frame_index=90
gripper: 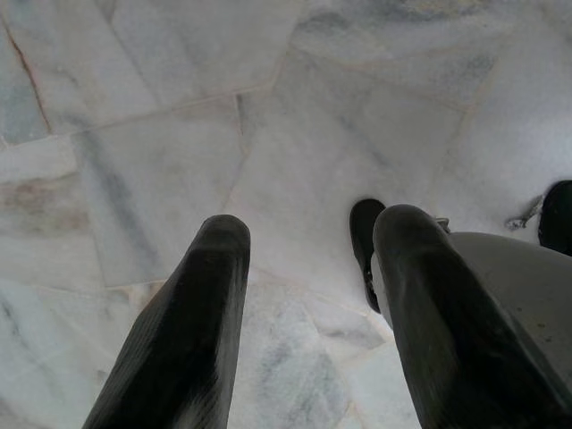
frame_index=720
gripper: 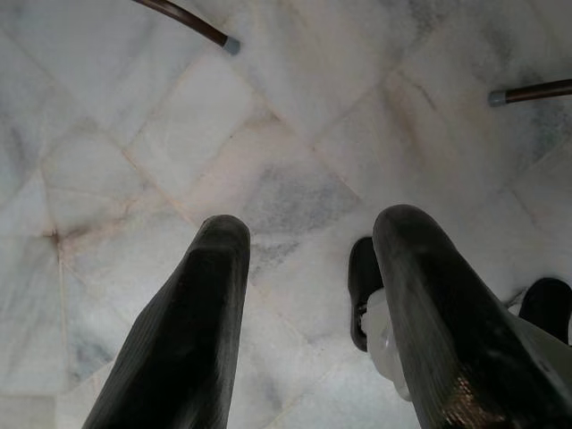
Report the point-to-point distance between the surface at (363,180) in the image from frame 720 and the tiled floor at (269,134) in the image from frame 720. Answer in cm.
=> 18.9 cm
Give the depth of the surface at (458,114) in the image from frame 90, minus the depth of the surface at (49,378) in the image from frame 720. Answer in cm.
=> -12.9 cm
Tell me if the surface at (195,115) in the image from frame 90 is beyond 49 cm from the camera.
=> yes
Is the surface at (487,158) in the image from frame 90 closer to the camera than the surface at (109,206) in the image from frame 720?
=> yes
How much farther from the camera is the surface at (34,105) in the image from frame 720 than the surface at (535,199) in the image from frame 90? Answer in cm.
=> 13.6 cm
